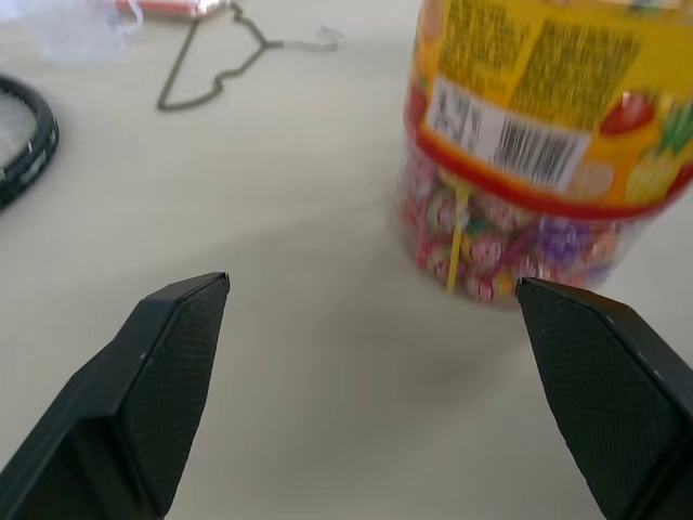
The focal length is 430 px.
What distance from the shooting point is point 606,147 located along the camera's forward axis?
0.14m

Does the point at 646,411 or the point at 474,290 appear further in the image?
the point at 474,290

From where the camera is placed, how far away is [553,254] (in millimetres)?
185

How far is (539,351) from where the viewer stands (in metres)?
0.10

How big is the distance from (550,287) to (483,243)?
0.11 m

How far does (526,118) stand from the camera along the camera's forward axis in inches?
5.62

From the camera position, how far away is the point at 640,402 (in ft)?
0.20

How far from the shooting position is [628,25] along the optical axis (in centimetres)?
11.5

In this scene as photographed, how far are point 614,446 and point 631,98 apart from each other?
107 mm

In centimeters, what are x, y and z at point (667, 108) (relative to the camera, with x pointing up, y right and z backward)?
(4.6, 9.7, -12.6)

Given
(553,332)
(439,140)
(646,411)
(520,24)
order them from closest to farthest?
(646,411)
(553,332)
(520,24)
(439,140)

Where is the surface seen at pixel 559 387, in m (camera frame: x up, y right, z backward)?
(-0.025, 0.043, -0.085)

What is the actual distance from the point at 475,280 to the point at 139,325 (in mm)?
177

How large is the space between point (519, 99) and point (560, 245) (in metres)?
0.07

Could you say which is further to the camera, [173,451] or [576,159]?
[576,159]

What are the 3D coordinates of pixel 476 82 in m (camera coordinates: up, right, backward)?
(0.062, 0.046, -0.148)

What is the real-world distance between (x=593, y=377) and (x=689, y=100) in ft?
0.34

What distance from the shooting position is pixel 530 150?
150 mm

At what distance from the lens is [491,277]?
210 mm

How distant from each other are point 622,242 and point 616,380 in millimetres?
143

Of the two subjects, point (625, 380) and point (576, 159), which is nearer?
point (625, 380)

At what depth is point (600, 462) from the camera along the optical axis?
0.07m

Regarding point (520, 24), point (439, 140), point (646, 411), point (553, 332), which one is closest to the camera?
point (646, 411)
